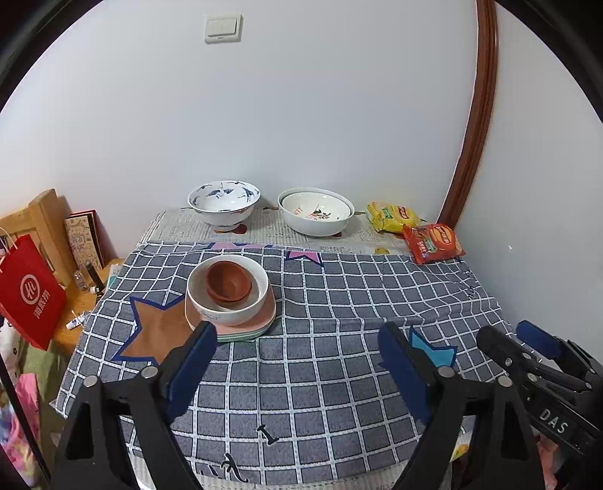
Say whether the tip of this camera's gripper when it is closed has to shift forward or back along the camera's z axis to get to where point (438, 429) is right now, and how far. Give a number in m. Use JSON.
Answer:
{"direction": "back", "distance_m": 0.084}

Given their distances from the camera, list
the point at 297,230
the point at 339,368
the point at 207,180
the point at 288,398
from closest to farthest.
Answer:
1. the point at 288,398
2. the point at 339,368
3. the point at 297,230
4. the point at 207,180

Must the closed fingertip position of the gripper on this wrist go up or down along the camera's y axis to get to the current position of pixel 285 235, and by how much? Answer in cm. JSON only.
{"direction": "up", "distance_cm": 10.2}

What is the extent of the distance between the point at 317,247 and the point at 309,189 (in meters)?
0.22

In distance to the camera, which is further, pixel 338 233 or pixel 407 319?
pixel 338 233

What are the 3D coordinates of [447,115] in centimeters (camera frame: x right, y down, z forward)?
(49.0, -48.3, 52.6)

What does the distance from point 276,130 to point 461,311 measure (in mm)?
637

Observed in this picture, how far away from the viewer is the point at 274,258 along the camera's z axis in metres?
0.48

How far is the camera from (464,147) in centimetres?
58.5

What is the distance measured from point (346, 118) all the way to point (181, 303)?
1.970 ft

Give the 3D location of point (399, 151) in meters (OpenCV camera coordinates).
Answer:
(0.315, -0.344, 0.610)

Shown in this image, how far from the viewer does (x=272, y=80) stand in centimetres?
45.3

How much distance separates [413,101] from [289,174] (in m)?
0.46

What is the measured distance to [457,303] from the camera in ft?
1.36

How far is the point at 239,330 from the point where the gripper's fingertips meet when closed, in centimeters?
21.4

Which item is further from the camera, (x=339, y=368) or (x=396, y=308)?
(x=396, y=308)

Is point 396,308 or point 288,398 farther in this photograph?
point 396,308

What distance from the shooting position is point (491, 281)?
0.57 metres

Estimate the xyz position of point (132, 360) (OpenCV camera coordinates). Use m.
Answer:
(-0.253, 0.149, 0.266)

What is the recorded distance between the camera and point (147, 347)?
11.38 inches

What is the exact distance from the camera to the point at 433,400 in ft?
0.20

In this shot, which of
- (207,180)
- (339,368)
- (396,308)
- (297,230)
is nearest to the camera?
(339,368)

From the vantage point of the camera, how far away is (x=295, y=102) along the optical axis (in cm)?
50.1

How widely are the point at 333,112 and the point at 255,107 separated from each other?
20.8cm

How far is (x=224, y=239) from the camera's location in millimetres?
531

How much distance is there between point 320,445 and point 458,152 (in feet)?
3.00

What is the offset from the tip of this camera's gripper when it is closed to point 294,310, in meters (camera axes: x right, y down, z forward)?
(-0.006, 0.045, 0.256)
